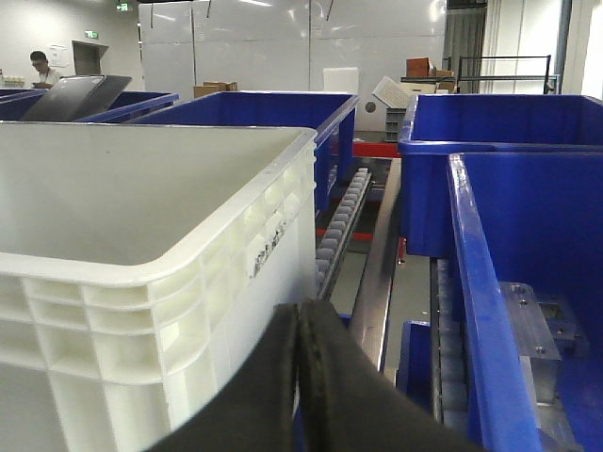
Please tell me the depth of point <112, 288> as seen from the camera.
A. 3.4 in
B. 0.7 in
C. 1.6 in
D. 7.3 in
D.
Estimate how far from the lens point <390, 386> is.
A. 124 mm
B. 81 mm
B.
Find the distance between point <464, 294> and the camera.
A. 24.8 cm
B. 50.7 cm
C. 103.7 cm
A.
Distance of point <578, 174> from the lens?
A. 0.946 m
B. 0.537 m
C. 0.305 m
B.
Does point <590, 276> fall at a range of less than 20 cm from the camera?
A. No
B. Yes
A.
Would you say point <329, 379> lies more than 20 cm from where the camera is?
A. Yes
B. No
B.
